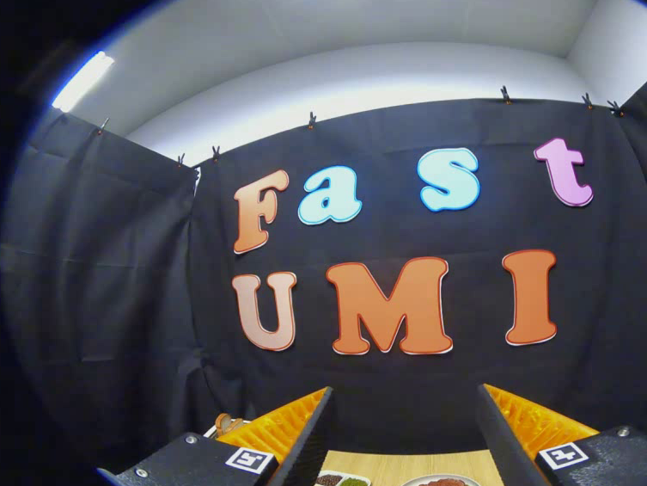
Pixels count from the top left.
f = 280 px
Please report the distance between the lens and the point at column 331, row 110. Around 113 centimetres.
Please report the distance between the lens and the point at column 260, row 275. Around 99 centimetres.
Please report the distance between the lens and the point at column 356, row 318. Around 80 centimetres.
